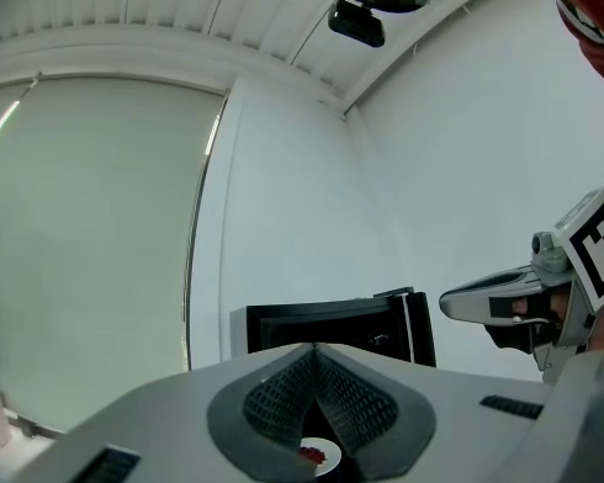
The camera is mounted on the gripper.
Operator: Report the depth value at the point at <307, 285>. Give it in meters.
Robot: It's roughly 0.850 meters from the lens.
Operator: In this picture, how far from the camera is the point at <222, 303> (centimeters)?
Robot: Its depth is about 64.2 centimeters.
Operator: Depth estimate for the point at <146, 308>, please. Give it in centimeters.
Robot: That's 61.7 centimeters.
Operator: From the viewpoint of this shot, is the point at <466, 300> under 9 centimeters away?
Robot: No
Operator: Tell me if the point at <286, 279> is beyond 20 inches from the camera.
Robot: Yes
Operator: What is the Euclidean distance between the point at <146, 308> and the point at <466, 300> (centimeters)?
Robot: Close to 96.0 centimeters.
